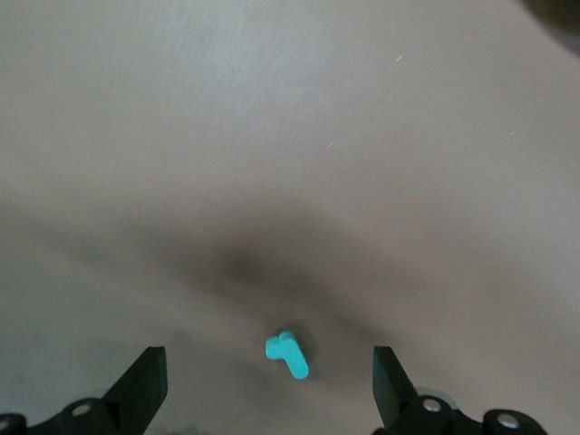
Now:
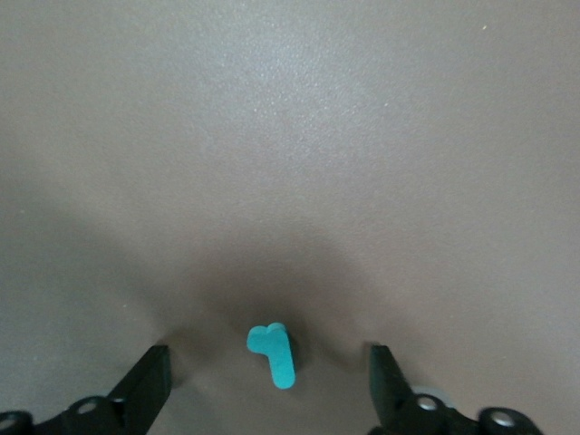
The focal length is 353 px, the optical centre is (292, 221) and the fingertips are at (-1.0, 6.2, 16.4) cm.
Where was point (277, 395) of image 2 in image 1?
[296, 385]
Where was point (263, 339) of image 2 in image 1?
[278, 348]
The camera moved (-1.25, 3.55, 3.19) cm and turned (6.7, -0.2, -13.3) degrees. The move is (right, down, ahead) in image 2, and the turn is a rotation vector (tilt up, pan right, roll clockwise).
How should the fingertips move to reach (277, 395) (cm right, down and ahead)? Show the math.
Match in image 1: (296, 385)
Lens distortion: small
With the camera's turn undone = (296, 385) rotated by (-6.7, 0.2, 13.3) degrees = (252, 434)
Parallax in y = 434 - 395 = 39 px
Pixels from centre = 434 - 221 = 213 px
Depth = (focal length * move down - pixels from centre * move ahead) / parallax = (353 * 3.55 - 213 * 3.19) / 39 = (1253.15 - 679.47) / 39 = 573.68 / 39 = 14.7 cm
Right of the camera = (x - centre x) * depth / focal length = (277 - 292) * 14.7 / 353 = -0.6 cm
Down from the camera = (y - centre y) * depth / focal length = (395 - 221) * 14.7 / 353 = 7.2 cm
From the fingertips = (right, down, depth) - fingertips = (-0.6, 7.2, 14.7) - (-1.0, 6.2, 16.4) = (0.4, 1.0, -1.7) cm
Between the fingers? yes
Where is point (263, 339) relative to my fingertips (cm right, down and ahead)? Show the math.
Match in image 1: (278, 348)
Lens distortion: small
With the camera's turn undone = (278, 348) rotated by (-6.7, 0.2, 13.3) degrees = (243, 389)
Parallax in y = 389 - 339 = 50 px
Pixels from centre = 389 - 221 = 168 px
Depth = (focal length * move down - pixels from centre * move ahead) / parallax = (353 * 3.55 - 168 * 3.19) / 50 = (1253.15 - 535.92) / 50 = 717.23 / 50 = 14.3 cm
Right of the camera = (x - centre x) * depth / focal length = (263 - 292) * 14.3 / 353 = -1.2 cm
Down from the camera = (y - centre y) * depth / focal length = (339 - 221) * 14.3 / 353 = 4.8 cm
From the fingertips = (right, down, depth) - fingertips = (-1.2, 4.8, 14.3) - (-1.0, 6.2, 16.4) = (-0.2, -1.4, -2.1) cm
Between the fingers? maybe
